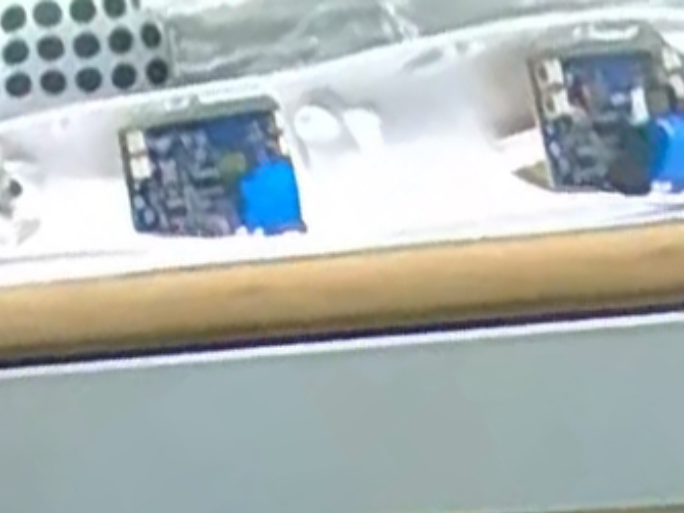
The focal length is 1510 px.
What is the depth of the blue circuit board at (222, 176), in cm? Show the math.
Edges: (123, 167), (294, 167)
Actual size ≈ 5.4 cm
Size in pixels = 294 - 123 = 171 px
Depth = focal length × actual size / size in pixels = 1510 × 5.4 / 171 = 47.7 cm
